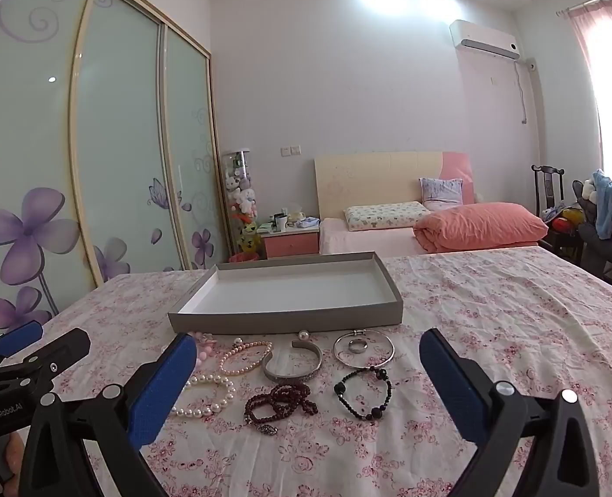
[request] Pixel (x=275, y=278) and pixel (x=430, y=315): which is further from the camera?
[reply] Between pixel (x=430, y=315) and pixel (x=275, y=278), the one that lies farther from the camera is pixel (x=275, y=278).
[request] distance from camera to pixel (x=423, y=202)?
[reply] As far as I can tell, pixel (x=423, y=202) is 2.20 meters from the camera.
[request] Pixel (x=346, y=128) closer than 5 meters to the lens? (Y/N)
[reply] Y
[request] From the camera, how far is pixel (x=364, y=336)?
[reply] Measured from the camera, pixel (x=364, y=336) is 0.32 meters away.
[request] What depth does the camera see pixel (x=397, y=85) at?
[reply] Pixel (x=397, y=85) has a depth from the camera of 2.07 meters.
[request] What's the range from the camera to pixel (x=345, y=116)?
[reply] In camera coordinates, pixel (x=345, y=116) has a depth of 2.20 meters.
